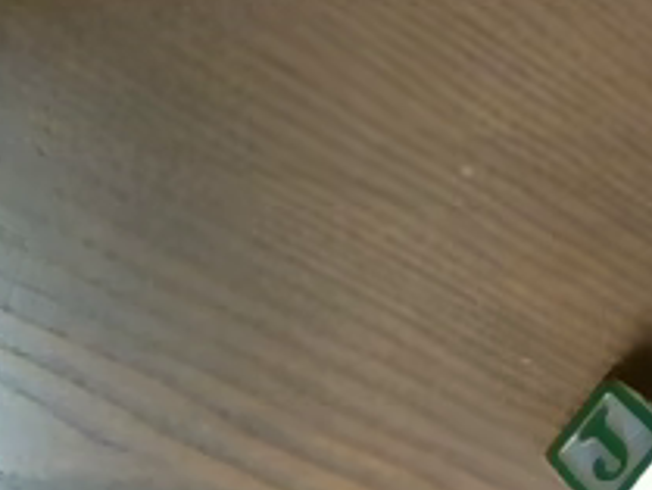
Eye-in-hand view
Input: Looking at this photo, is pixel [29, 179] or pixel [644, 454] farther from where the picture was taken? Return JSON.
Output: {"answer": "pixel [644, 454]"}
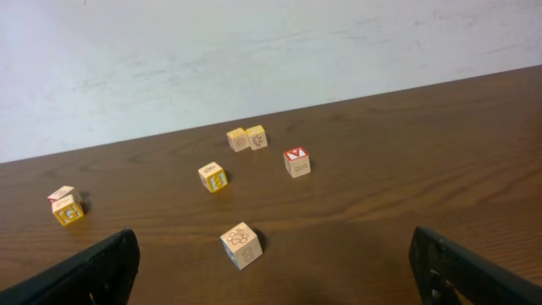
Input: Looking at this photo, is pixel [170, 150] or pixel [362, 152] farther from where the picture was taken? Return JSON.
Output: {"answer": "pixel [170, 150]"}
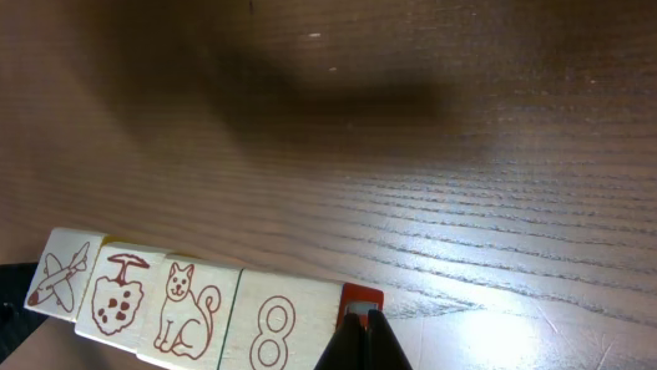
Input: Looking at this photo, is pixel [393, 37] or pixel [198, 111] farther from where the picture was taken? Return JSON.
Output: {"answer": "pixel [198, 111]"}
